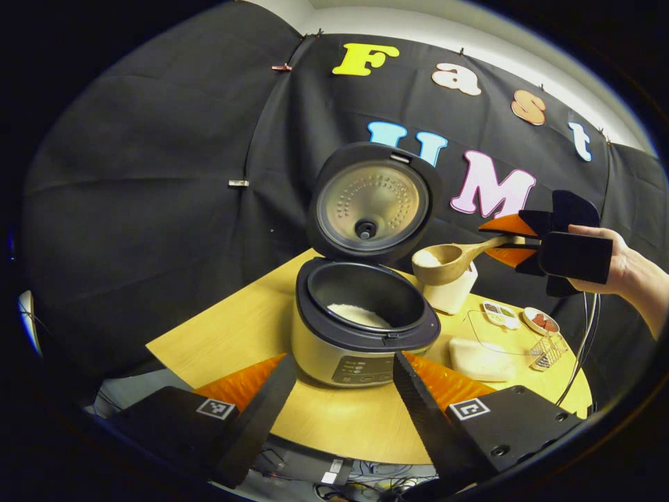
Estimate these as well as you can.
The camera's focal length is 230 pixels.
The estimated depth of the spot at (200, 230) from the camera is 0.761 meters.
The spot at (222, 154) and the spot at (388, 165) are 0.720 meters apart.
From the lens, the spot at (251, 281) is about 0.994 meters away.
